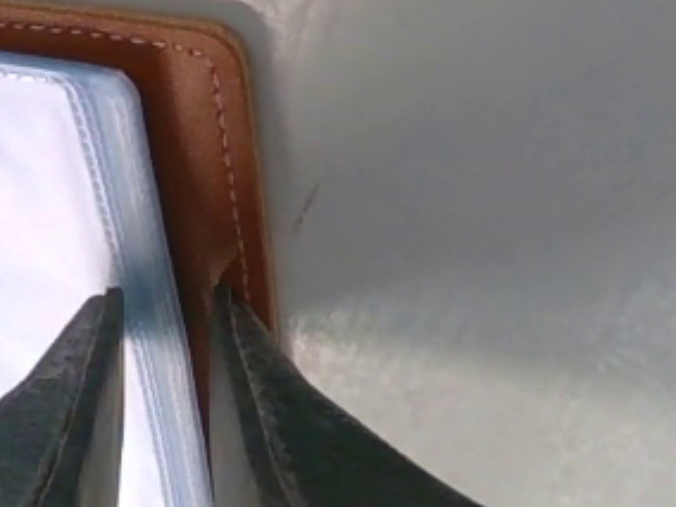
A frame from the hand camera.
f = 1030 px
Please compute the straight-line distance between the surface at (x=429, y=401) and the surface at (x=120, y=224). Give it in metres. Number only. 0.050
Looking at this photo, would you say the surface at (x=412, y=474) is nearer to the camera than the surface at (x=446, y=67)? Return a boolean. true
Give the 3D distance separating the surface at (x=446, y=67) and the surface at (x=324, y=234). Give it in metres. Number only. 0.032
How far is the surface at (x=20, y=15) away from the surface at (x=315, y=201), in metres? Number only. 0.045
